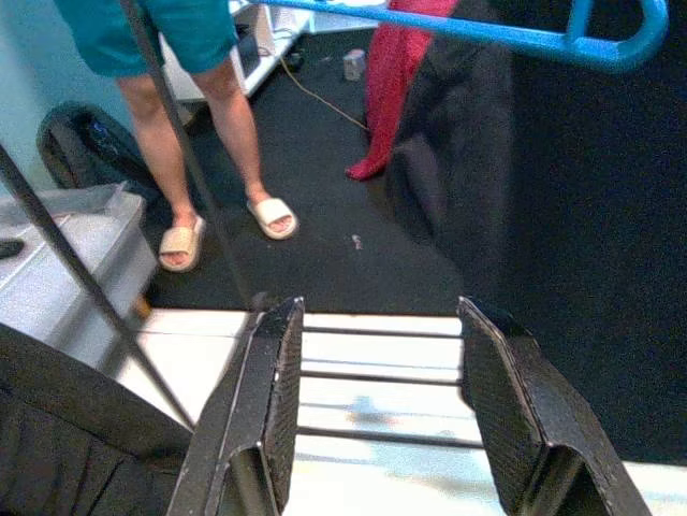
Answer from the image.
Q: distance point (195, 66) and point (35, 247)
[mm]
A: Approx. 504mm.
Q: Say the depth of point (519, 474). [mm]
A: Approx. 73mm.
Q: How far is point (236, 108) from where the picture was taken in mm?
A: Approx. 1116mm.
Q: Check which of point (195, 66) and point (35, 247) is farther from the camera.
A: Point (195, 66).
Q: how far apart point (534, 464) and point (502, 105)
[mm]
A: Approx. 300mm.
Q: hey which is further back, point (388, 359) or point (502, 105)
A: Point (388, 359).
